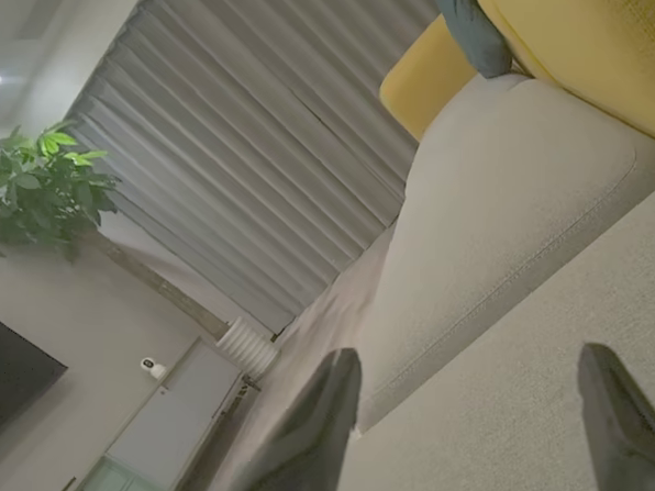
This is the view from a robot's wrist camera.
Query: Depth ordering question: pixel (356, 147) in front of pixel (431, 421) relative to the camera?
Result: No.
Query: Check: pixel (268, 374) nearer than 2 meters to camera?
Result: No.
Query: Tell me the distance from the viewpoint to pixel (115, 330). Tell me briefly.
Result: Around 3.60 meters.
